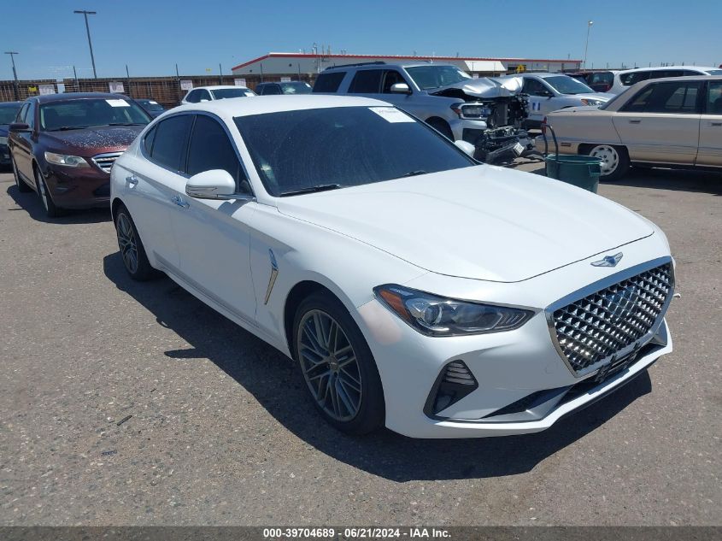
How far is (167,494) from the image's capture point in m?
2.67

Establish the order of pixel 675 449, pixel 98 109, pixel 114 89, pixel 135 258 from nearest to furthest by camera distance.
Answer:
pixel 675 449 < pixel 135 258 < pixel 98 109 < pixel 114 89

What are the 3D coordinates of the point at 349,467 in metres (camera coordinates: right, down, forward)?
(-0.06, 0.94, 2.79)

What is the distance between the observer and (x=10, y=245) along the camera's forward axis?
717 cm

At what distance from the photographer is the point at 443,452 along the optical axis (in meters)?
2.87

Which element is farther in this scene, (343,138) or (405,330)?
(343,138)

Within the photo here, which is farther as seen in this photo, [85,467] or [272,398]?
[272,398]

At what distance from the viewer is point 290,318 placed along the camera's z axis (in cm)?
319

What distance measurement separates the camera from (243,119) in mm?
3840

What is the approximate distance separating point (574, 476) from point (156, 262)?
358 cm

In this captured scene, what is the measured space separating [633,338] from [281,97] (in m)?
2.93

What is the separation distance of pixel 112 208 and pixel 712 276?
547 cm

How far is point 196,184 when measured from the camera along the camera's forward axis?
339 cm

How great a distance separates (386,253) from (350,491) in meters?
1.09

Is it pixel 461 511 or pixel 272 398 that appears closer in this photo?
pixel 461 511

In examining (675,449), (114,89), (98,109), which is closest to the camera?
(675,449)

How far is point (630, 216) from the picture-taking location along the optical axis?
3.31 m

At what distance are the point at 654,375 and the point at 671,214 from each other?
467 centimetres

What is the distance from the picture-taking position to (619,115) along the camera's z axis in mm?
9125

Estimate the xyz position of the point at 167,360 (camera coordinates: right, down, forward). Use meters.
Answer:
(-1.31, 0.61, 3.97)

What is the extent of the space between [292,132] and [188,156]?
955 mm

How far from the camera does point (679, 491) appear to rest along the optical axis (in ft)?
8.24

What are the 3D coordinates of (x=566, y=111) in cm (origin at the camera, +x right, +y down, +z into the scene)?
(343, -266, 980)
